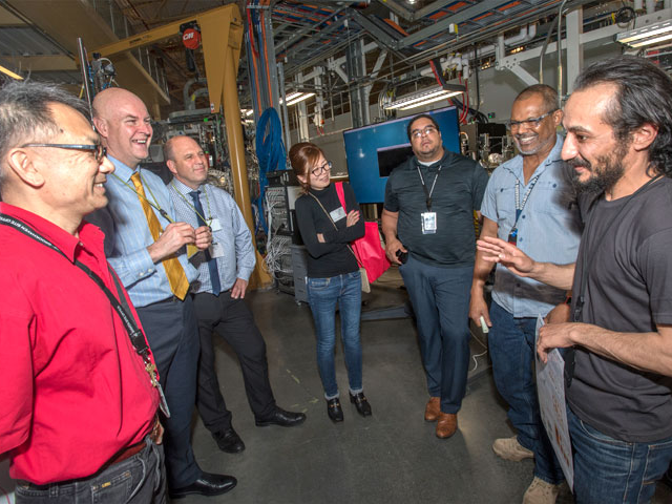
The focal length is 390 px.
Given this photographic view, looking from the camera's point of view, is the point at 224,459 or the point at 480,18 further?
the point at 480,18

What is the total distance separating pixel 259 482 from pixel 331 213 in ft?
5.31

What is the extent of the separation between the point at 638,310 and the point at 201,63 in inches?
505

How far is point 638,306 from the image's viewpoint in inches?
38.4

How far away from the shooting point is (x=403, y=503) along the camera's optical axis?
1935mm

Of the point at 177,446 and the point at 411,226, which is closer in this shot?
the point at 177,446

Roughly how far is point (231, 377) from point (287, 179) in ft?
8.07

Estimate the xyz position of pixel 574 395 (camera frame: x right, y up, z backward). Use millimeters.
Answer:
(689, -414, -1139)

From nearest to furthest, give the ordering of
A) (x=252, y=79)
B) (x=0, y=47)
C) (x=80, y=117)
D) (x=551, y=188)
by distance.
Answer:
1. (x=80, y=117)
2. (x=551, y=188)
3. (x=0, y=47)
4. (x=252, y=79)

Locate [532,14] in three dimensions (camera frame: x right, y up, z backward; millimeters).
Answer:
(1954, 2363, -3909)

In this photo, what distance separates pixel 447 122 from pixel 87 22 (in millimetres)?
4733

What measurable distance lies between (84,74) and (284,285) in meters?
4.17

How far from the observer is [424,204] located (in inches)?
93.6

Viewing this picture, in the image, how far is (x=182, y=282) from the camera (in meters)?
1.79

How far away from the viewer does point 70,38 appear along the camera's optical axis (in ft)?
16.4

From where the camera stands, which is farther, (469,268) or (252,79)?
(252,79)

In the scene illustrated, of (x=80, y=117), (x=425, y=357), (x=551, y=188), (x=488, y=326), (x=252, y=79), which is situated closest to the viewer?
(x=80, y=117)

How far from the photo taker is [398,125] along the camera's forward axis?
423cm

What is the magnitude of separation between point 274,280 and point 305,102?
6.71 meters

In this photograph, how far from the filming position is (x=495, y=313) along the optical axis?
2016 millimetres

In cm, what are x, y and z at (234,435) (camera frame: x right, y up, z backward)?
(-65, -117, -248)

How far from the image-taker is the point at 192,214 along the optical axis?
2267 millimetres

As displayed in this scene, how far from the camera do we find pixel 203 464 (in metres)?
2.37
